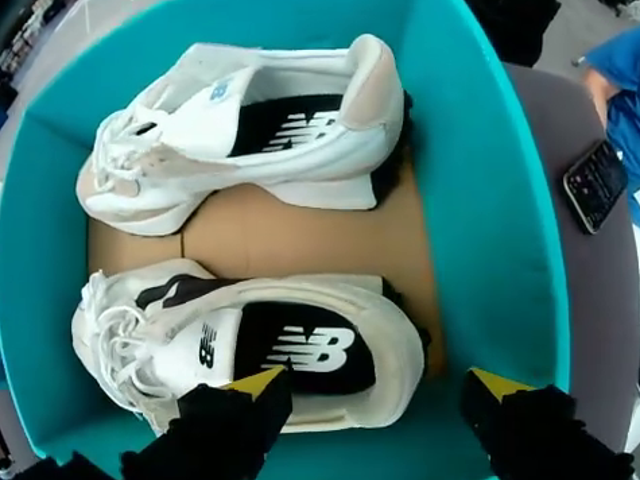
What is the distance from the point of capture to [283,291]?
0.129m

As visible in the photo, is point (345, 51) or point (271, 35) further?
point (271, 35)

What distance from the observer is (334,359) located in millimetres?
163

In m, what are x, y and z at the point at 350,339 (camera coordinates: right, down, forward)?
(0.018, 0.060, 0.166)

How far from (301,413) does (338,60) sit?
0.643ft

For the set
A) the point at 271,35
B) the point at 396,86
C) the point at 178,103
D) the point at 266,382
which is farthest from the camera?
the point at 271,35

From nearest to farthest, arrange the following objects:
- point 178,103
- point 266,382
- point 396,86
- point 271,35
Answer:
1. point 266,382
2. point 396,86
3. point 178,103
4. point 271,35

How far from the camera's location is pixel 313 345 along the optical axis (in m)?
0.168

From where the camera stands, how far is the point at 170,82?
0.480 ft

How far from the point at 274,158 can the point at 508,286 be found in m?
0.130

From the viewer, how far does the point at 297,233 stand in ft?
0.734

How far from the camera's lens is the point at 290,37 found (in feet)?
0.611

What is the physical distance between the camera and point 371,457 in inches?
4.37

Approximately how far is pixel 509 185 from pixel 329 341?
0.133 m

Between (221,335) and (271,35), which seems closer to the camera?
(221,335)

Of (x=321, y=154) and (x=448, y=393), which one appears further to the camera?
(x=448, y=393)

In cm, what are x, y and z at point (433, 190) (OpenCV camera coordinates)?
(8.0, -3.7, 19.2)

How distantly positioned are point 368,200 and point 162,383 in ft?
0.606

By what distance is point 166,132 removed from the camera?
141mm

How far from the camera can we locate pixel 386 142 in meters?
0.149

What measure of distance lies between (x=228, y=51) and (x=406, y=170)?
6.53 inches

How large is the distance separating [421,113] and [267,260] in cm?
16.3

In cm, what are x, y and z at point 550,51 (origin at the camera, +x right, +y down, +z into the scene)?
(133.1, -127.7, 104.6)
